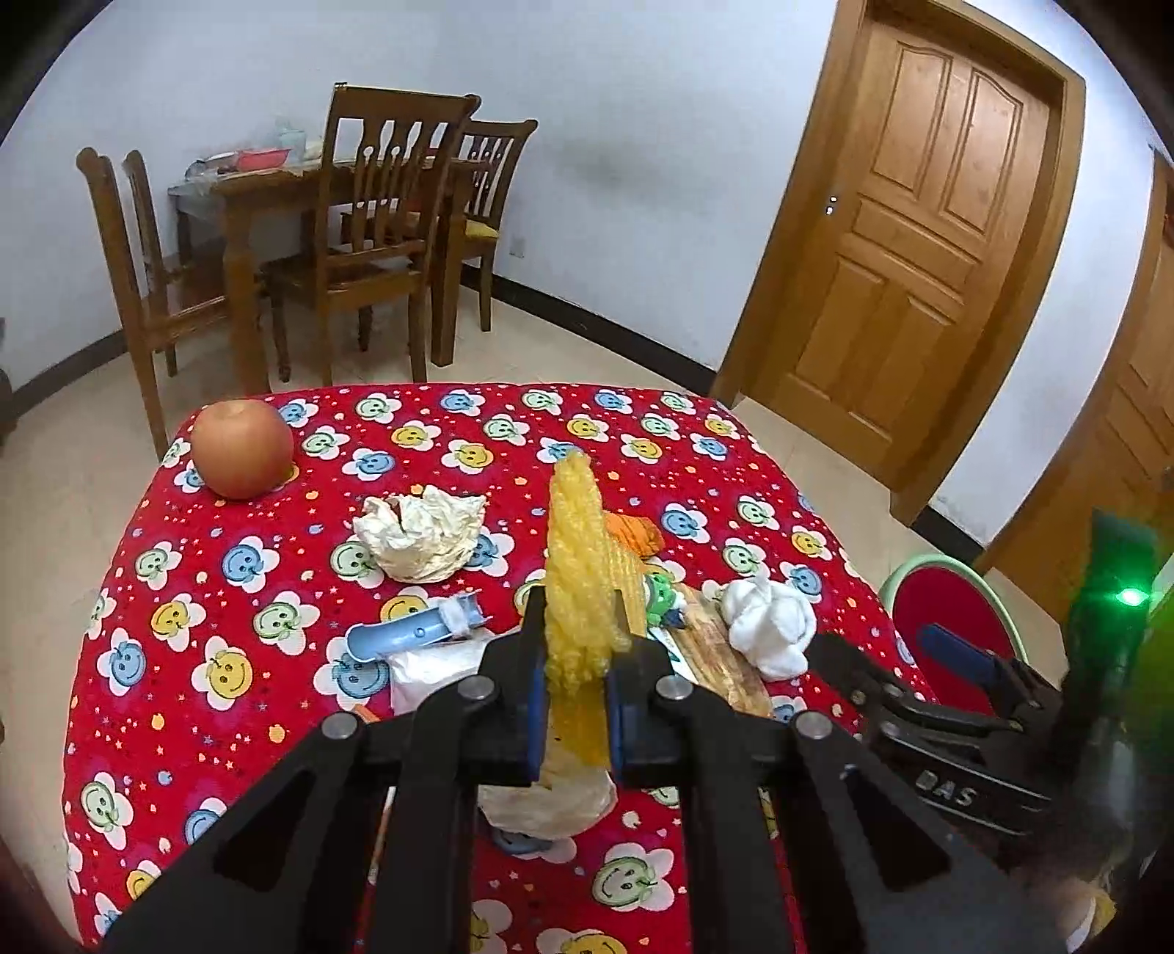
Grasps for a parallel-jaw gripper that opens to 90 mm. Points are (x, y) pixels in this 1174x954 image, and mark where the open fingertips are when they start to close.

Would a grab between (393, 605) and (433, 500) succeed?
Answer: Yes

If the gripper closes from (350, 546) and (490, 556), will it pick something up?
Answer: Yes

